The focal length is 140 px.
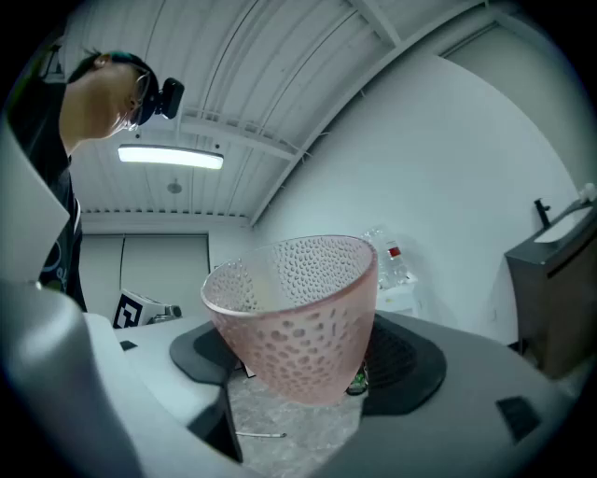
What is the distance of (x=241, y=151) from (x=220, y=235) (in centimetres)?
164.1

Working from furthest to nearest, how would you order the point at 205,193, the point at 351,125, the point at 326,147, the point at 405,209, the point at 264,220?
the point at 264,220, the point at 205,193, the point at 326,147, the point at 351,125, the point at 405,209

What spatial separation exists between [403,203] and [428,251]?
0.430 m

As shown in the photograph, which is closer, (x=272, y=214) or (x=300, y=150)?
(x=300, y=150)

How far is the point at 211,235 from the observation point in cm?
247.0

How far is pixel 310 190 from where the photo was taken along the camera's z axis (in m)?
1.786

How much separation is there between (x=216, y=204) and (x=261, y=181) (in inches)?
39.50

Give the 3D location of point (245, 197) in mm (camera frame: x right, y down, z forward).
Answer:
(-1007, -762, 2504)

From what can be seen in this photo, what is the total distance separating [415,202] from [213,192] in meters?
2.747

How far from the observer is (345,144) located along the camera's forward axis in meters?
1.344

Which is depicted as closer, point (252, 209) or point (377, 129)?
point (377, 129)

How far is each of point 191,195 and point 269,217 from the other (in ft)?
4.744

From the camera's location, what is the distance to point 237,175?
2.008 meters

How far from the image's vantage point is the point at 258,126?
1.366m

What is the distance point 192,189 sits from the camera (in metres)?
1.921

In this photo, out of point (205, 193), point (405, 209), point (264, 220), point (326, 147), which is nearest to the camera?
point (405, 209)

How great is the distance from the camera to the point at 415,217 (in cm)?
91.2

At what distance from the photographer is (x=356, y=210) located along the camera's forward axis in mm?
1315

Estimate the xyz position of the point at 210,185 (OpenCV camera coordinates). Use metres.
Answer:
(-1.454, -0.860, 2.004)

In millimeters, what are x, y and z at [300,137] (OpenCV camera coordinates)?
(19, -1303, 1608)

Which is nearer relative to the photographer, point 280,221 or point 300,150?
point 300,150

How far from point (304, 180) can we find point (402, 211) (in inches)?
50.77

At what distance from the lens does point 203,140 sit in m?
1.306
